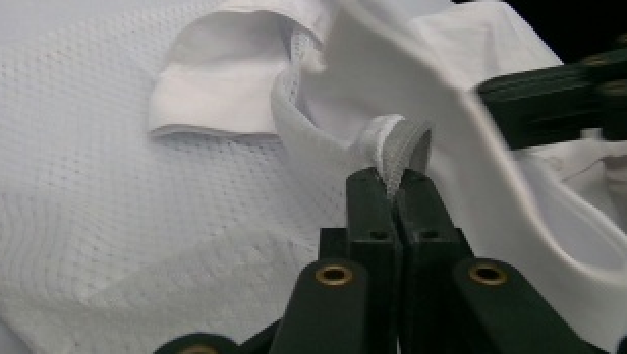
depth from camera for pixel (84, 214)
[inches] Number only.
8.7
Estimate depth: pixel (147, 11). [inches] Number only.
13.4
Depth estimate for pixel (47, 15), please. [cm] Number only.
32.1
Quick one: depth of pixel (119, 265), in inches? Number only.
8.0
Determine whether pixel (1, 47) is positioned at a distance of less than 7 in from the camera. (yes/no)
No
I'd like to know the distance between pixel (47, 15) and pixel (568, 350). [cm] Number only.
37.1
